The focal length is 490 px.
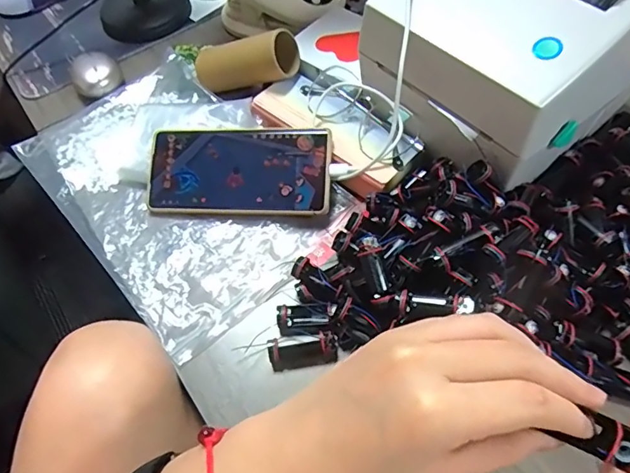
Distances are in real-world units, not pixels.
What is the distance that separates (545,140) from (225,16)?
16.28 inches

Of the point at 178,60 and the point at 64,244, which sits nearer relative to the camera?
the point at 178,60

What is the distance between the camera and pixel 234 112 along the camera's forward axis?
454 millimetres

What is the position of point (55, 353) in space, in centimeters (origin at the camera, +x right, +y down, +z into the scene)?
(-17.8, 8.0, 33.1)

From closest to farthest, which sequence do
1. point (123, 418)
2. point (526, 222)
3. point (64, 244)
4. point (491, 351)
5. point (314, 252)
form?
point (491, 351) → point (123, 418) → point (526, 222) → point (314, 252) → point (64, 244)

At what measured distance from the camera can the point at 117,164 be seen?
453mm

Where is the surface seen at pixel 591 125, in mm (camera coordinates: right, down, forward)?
(223, -90, 400)

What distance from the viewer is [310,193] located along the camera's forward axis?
0.412 meters

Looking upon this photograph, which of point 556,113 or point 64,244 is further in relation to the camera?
point 64,244

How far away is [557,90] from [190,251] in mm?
297

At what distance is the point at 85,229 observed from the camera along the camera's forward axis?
0.418 meters

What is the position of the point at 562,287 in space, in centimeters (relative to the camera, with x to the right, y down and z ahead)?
(17.3, 3.6, 34.5)

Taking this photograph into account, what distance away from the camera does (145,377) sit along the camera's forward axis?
0.321m

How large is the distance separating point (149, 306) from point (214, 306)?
0.170ft

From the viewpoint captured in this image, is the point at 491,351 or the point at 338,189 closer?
the point at 491,351

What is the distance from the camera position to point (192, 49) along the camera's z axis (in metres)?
0.555

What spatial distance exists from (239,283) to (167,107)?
0.197 m

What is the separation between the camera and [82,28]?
0.583m

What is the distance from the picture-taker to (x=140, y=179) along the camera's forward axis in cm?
45.3

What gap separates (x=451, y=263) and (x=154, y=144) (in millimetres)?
286

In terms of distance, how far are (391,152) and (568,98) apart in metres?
0.134

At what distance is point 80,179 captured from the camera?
0.460 m

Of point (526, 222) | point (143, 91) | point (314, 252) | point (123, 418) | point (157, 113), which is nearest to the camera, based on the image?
point (123, 418)
